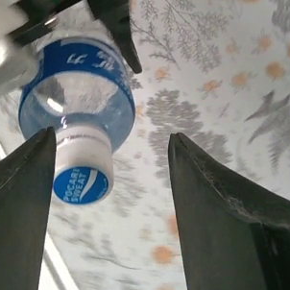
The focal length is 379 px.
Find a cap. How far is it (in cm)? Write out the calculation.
Position in the image: (84, 164)
Edges: (82, 204), (87, 124)
Size in pixels = √((87 − 82)² + (204 − 124)²) = 80 px
True size ≈ 3.8 cm
Depth = focal length × true size ÷ size in pixels = 379 × 3.8 ÷ 80 = 18.0 cm
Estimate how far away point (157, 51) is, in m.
0.486
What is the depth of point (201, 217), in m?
0.092
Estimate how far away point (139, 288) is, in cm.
40.7
